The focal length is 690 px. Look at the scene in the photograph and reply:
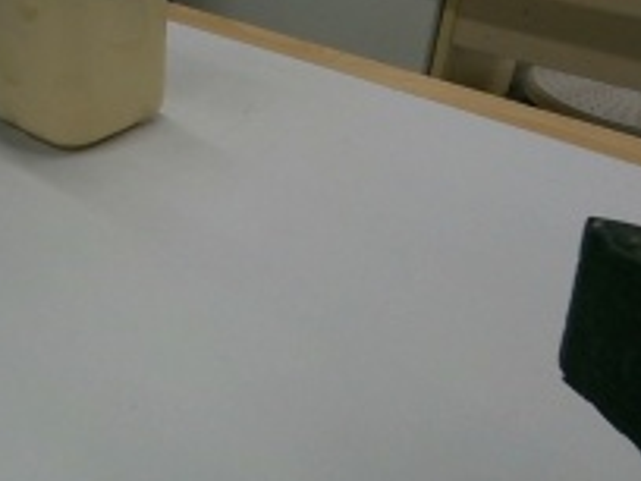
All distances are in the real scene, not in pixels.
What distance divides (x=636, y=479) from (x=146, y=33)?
0.278 metres

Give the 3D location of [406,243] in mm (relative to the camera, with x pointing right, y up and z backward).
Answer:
(36, -1, -310)

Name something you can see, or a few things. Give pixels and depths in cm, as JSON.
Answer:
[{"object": "cup", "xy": [67, 23], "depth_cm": 29.9}]

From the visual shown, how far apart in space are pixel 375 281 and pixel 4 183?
17.8 cm

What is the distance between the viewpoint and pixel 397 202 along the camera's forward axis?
33.9cm

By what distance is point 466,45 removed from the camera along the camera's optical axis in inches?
61.09

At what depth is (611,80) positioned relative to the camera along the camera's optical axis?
143.9cm

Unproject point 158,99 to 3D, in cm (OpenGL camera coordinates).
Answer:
(-9.1, 7.9, -37.0)

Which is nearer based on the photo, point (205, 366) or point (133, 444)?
point (133, 444)

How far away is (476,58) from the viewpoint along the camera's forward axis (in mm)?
1726

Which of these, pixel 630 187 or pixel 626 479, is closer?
pixel 626 479

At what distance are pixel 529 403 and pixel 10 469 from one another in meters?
0.163

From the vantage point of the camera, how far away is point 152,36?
34.5 cm

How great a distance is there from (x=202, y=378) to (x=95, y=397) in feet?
0.115

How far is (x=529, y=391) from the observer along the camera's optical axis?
24.3cm

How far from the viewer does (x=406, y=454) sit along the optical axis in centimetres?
21.3

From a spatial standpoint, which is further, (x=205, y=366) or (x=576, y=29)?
(x=576, y=29)

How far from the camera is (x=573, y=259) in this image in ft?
1.039
